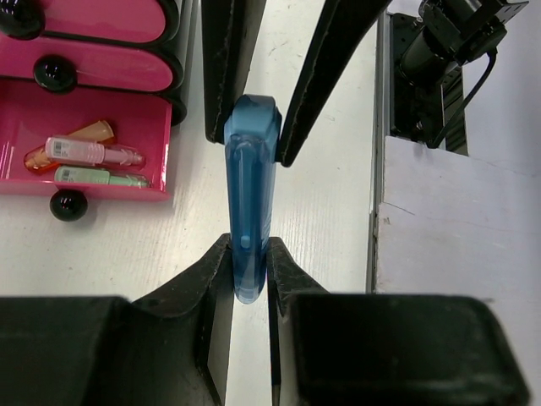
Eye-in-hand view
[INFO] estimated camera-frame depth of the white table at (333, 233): 14.3 inches.
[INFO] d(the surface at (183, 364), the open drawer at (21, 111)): 14.9 inches.
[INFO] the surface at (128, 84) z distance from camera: 11.5 inches.
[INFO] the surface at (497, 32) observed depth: 13.0 inches.
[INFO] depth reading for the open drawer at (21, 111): 13.1 inches.
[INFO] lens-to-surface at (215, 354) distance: 3.3 inches.
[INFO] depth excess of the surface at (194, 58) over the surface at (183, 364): 13.3 inches.
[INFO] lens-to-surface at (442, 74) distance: 16.3 inches.
